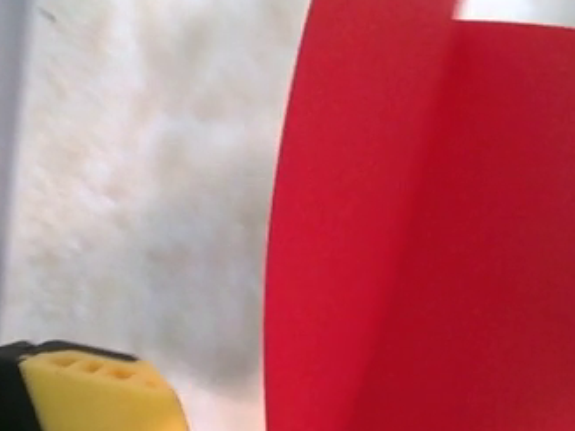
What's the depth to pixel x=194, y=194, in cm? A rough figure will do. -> 34 cm
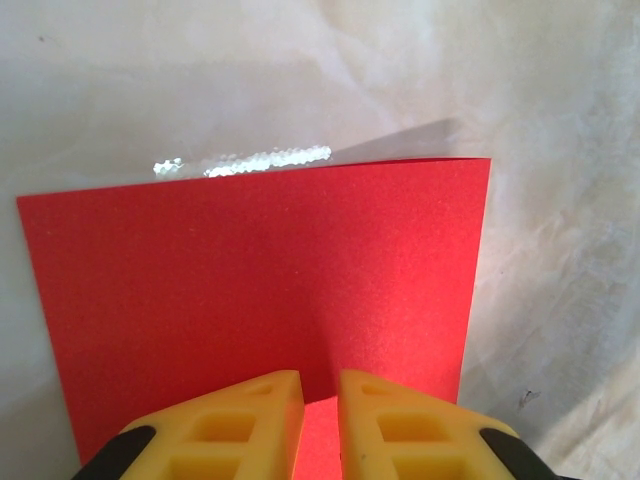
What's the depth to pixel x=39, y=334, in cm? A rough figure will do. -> 6 cm
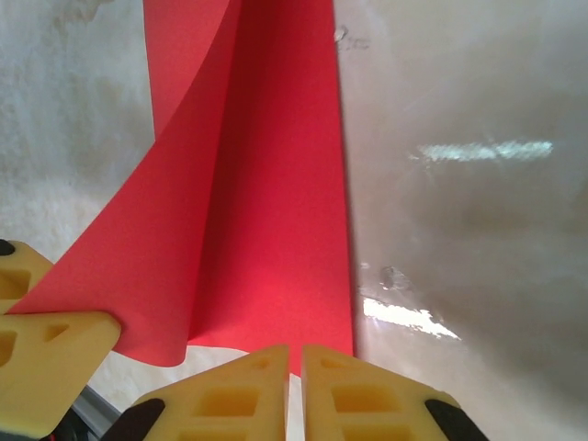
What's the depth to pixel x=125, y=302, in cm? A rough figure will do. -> 12 cm
